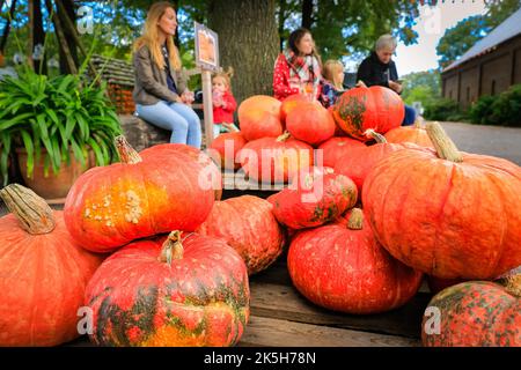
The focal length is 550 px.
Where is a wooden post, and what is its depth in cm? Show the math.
Location: (207, 105)
Opposite edges: (206, 69), (208, 147)
Size in the image = sqrt((208 - 206)^2 + (147 - 69)^2) = 78 px
Real size ≈ 61.8 cm
Distance = focal length * real size / size in the image = 550 * 61.8 / 78 = 435.8 cm
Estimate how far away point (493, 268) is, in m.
2.273
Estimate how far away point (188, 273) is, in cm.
221.3
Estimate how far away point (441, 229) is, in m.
2.244
